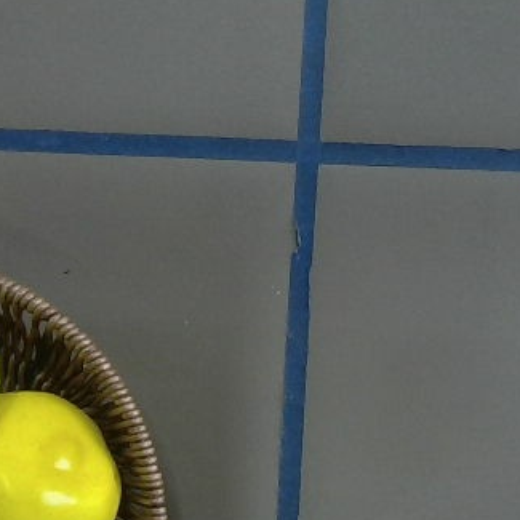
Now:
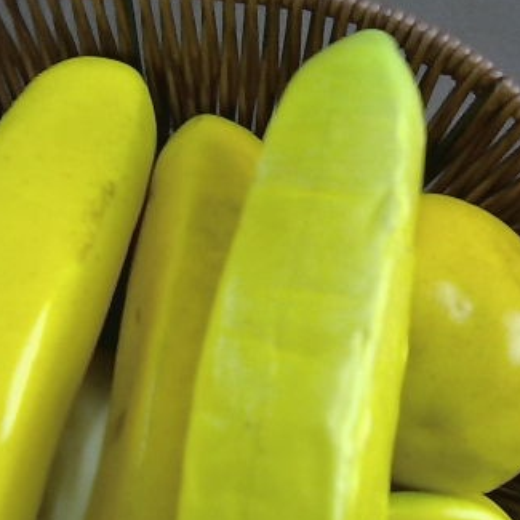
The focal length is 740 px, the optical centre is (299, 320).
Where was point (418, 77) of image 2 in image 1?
[11, 309]
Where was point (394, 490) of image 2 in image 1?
out of view
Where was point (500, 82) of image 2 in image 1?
[52, 318]
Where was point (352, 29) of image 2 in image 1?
out of view
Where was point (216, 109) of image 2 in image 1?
out of view
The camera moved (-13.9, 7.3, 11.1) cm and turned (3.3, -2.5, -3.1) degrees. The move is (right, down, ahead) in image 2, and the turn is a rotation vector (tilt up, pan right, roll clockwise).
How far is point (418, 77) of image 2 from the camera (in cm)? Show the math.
Match in image 1: (11, 309)
Lens distortion: small
With the camera's turn undone = (11, 309) rotated by (-3.3, 2.5, 3.1) degrees = (47, 337)
Shift in x = 47 - 418 = -371 px
Pixels from centre = 47 - 299 = -252 px
Depth = (focal length * move right - pixels from centre * move ahead) / shift = (740 * (-13.9) - (-252) * 11.1) / (-371) = (-10286 - (-2797.2)) / (-371) = -7488.8 / (-371) = 20.2 cm
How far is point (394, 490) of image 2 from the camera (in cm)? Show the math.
Match in image 1: out of view, so can't triangulate
Estimated depth: about 17.5 cm
